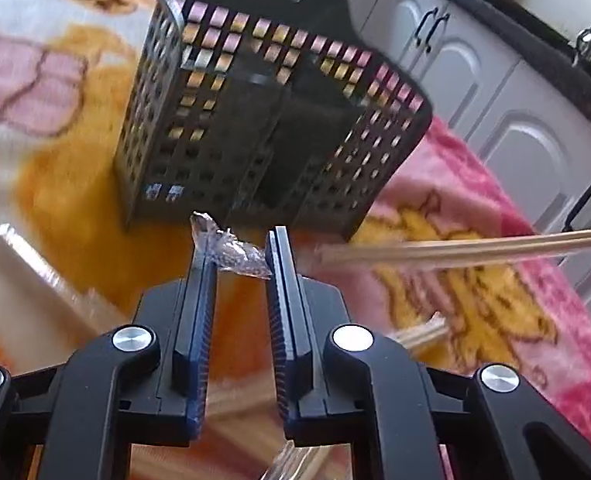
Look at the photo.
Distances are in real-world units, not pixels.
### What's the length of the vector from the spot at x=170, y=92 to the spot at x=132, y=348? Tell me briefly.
That's roughly 16.6 cm.

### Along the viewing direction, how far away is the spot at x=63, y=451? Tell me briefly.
5.1 cm.

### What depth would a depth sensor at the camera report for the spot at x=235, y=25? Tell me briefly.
27.1 cm.

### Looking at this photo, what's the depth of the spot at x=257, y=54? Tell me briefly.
About 28.9 cm from the camera.

